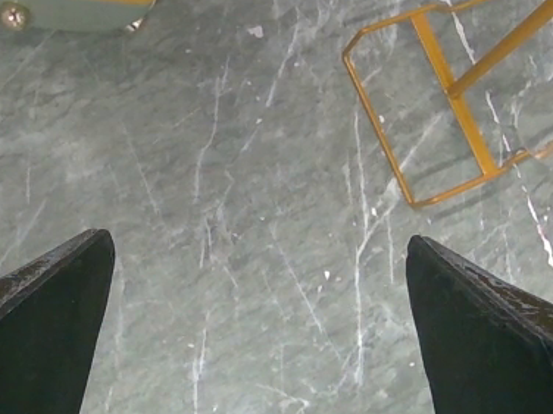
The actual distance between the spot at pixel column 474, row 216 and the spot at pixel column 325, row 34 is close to 0.207 m.
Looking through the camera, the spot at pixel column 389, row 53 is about 0.513 m away.
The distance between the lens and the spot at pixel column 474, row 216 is 0.506 m.
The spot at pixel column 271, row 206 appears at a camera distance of 0.491 m.
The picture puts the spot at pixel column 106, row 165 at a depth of 0.482 m.
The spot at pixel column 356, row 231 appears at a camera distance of 0.495 m.
